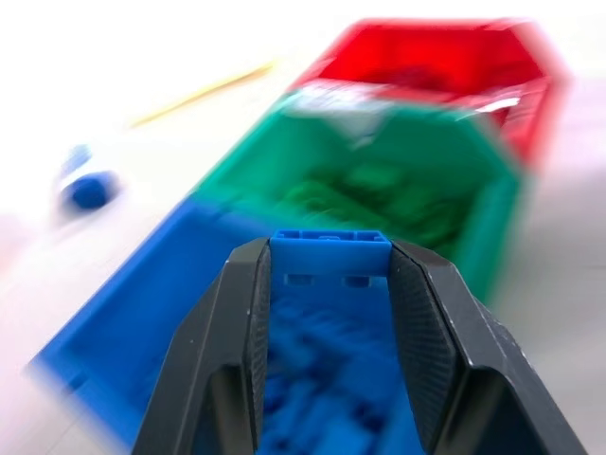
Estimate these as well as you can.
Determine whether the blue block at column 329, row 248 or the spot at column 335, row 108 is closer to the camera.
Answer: The blue block at column 329, row 248 is closest.
